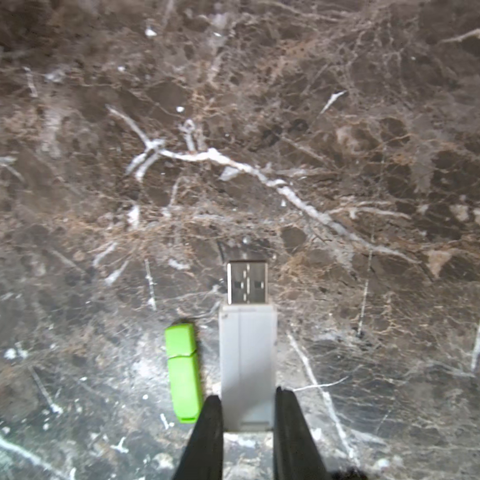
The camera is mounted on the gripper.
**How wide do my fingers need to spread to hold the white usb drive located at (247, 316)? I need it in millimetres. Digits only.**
18

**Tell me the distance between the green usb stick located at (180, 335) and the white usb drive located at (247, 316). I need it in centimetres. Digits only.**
11.2

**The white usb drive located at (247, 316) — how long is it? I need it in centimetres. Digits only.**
5.4

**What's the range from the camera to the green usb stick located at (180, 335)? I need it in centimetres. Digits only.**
18.7

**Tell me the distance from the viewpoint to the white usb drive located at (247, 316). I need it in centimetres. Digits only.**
9.0

